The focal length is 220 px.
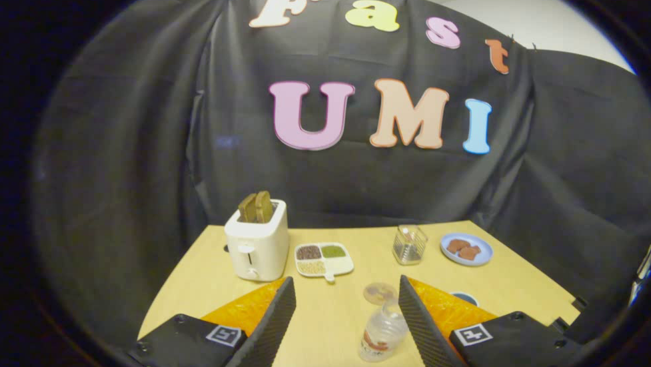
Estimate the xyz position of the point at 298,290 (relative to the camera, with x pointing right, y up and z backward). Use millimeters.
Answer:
(-71, -280, -446)

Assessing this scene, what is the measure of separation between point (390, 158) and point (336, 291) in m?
0.616

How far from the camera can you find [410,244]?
538mm

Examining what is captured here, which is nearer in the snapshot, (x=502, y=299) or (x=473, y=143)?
(x=502, y=299)

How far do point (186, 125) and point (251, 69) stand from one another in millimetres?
353

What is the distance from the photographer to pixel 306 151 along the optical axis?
2.695ft

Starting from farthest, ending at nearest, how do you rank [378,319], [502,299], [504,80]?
[504,80]
[502,299]
[378,319]

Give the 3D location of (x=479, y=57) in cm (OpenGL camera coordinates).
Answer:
(76.8, 80.5, -74.6)

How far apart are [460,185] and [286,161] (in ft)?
2.599

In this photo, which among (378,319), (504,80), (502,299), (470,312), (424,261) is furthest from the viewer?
(504,80)

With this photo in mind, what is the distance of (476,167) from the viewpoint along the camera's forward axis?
871mm

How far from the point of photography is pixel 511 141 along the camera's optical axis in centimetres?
86.8

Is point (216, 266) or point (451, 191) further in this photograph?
point (451, 191)

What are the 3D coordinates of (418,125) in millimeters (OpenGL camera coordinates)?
(372, 283, -814)

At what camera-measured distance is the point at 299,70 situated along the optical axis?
736mm

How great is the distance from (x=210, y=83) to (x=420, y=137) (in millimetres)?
913

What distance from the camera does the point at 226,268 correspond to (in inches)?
19.33

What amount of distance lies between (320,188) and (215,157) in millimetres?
454

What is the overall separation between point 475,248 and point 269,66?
1.069 metres

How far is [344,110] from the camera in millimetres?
787

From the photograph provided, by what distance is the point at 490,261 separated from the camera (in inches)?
20.18

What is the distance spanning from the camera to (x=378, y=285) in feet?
1.481

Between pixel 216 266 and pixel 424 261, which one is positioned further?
pixel 424 261
